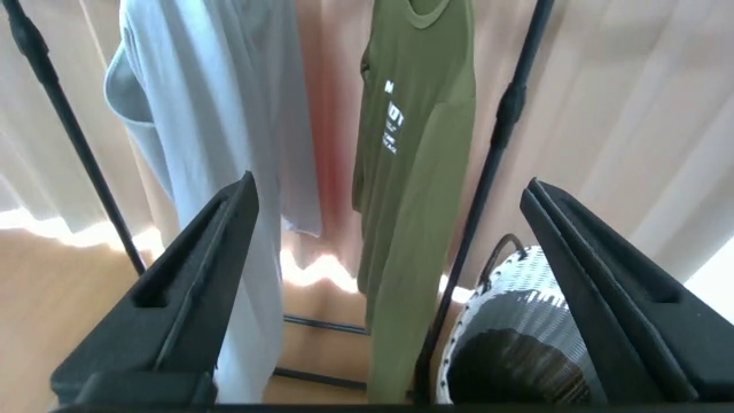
How far into the scene is pixel (91, 137), counting from the camera? A rough figure will do. roughly 969 mm
Measured from the camera, is pixel (72, 38) farther than pixel (91, 265)? no
From this vantage point, how far off is pixel (43, 176)? A rough figure will do. roughly 1060 mm
Looking at this photo, what's the depth of pixel (340, 344)? A rough figure will do. roughly 1025 mm
please estimate depth for pixel (310, 282)
A rough figure will do. roughly 1153 mm
Pixel (310, 282) is how far from pixel (72, 38)? A rough figure will do. roughly 838 mm
Pixel (26, 207) is how far from the camera? A rough figure will do. roughly 1146 mm
how far is pixel (91, 265) from pixel (26, 207) in real life
A rough figure will do. roughly 270 mm
